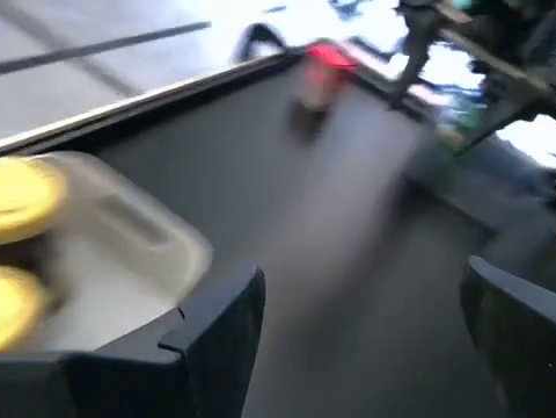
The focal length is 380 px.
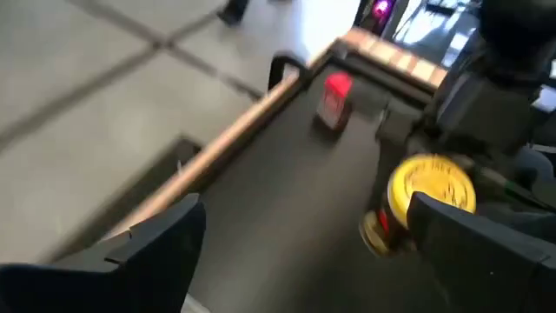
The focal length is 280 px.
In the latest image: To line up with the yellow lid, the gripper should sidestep right.
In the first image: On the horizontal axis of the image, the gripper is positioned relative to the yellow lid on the right.
